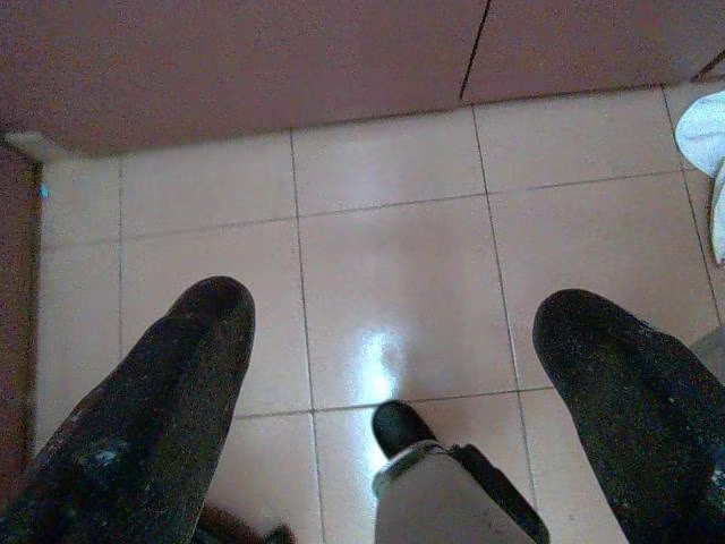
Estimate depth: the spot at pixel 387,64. roughly 22.4 inches
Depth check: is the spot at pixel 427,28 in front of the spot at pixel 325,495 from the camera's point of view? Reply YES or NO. YES
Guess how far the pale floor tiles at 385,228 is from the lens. roughly 27.1 inches
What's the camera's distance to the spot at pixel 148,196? roughly 28.9 inches
